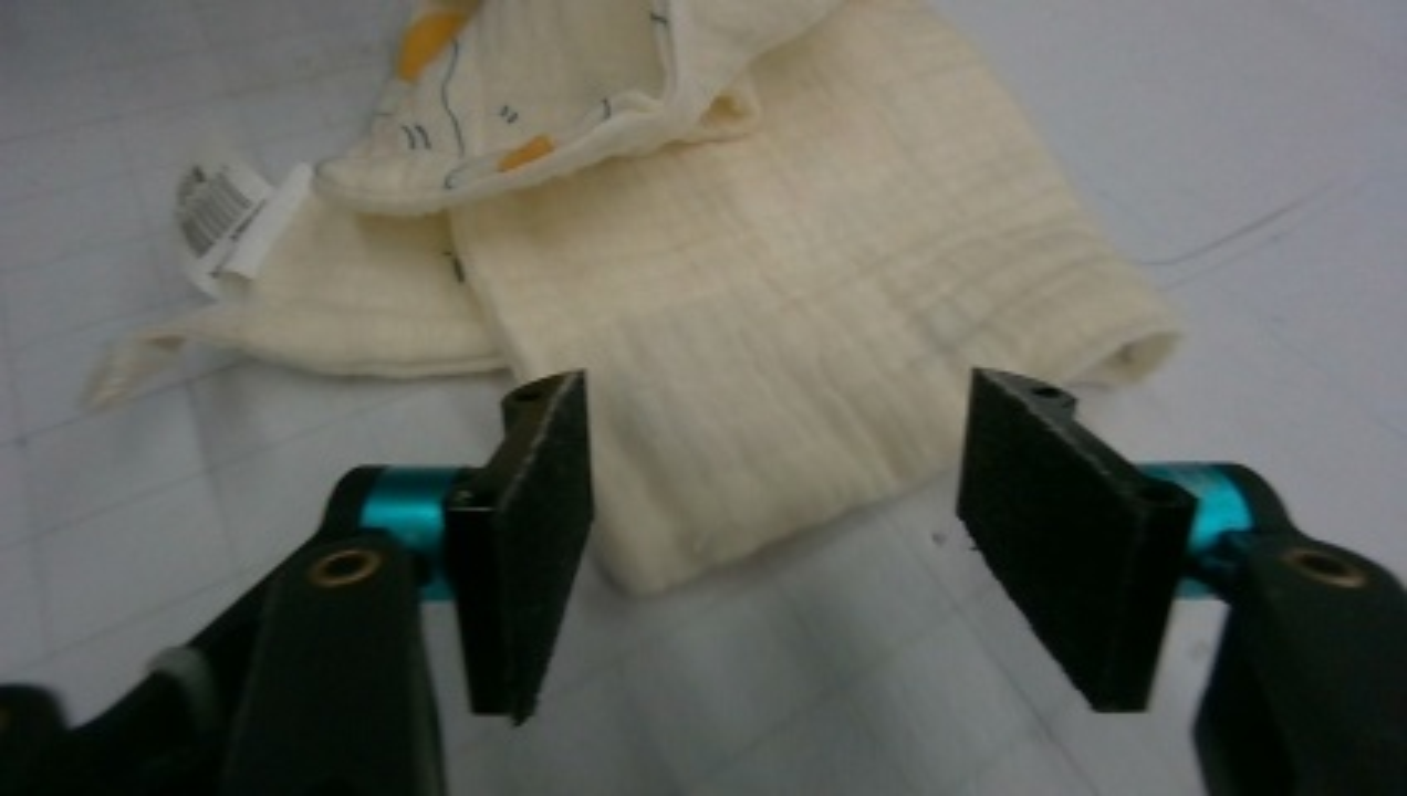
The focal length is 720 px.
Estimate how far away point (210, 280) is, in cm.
13.9
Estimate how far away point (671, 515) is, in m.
0.11
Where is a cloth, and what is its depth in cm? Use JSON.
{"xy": [781, 300], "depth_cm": 13.4}
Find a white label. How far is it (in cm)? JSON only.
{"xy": [230, 213], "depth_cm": 14.8}
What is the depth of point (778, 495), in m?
0.12
